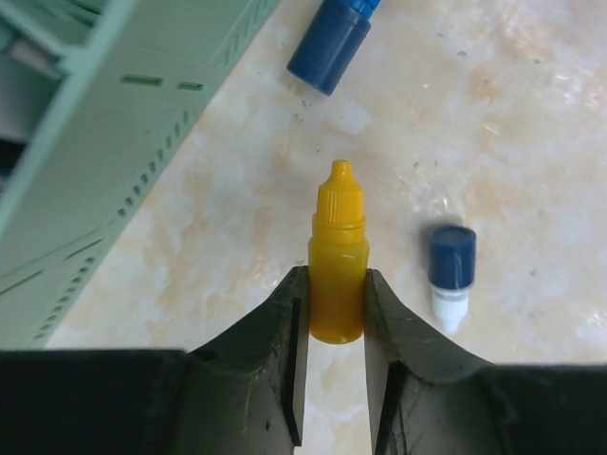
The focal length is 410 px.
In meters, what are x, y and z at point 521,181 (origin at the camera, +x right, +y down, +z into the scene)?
(0.096, -0.020, 0.173)

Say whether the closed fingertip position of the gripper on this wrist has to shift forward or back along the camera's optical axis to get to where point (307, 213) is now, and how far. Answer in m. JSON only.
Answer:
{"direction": "forward", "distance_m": 0.040}

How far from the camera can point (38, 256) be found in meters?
0.138

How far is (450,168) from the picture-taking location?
175mm

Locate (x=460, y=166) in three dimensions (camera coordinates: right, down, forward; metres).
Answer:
(0.069, -0.027, 0.174)

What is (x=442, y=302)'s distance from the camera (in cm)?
17.9

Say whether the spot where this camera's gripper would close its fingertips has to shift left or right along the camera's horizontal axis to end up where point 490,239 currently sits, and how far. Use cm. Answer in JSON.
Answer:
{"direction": "right", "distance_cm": 7.5}

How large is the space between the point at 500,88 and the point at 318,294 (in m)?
0.114

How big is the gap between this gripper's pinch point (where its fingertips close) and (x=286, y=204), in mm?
53

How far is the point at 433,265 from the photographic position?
0.172 m

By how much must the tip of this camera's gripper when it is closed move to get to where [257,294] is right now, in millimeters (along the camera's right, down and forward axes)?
(-34, 13, 55)

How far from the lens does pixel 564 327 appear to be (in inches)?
7.47

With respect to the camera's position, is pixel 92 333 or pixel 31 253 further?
pixel 92 333

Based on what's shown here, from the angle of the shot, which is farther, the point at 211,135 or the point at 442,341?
the point at 211,135

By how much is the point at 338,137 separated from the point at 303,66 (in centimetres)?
3.6

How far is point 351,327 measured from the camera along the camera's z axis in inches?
5.39

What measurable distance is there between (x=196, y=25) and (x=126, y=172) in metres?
0.061

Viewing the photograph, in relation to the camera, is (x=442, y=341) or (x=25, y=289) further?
(x=25, y=289)

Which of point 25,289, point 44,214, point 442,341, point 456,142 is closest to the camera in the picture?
point 442,341

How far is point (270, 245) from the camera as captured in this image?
0.640 ft

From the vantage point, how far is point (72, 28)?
105mm

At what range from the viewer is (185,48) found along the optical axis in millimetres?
123

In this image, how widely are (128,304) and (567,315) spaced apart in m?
0.217

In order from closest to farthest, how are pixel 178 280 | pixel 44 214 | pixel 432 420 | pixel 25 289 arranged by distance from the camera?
1. pixel 432 420
2. pixel 44 214
3. pixel 25 289
4. pixel 178 280

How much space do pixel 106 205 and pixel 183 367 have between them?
0.453 ft

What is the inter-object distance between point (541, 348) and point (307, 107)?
0.532 ft

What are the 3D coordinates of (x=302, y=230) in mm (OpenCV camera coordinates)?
(0, 2, 191)
